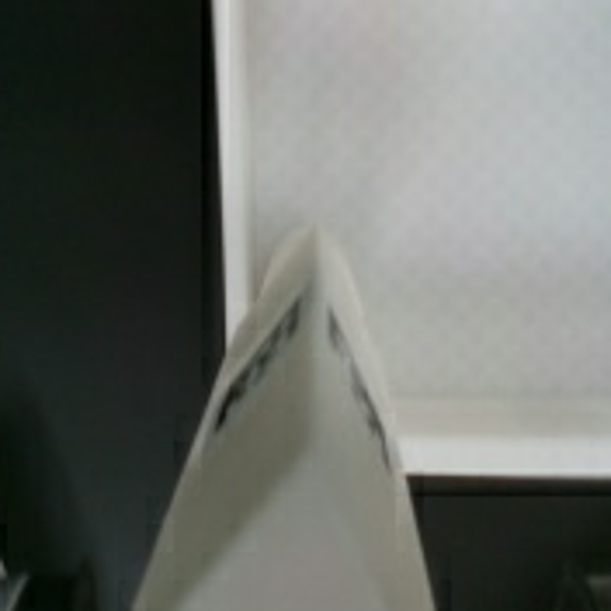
Give me the depth of point <498, 459>.
=> 0.196 m
Depth reading at point <446, 324>?
=> 0.195 m
Can you tell how far point <137, 560> is from the camera?
=> 0.207 m
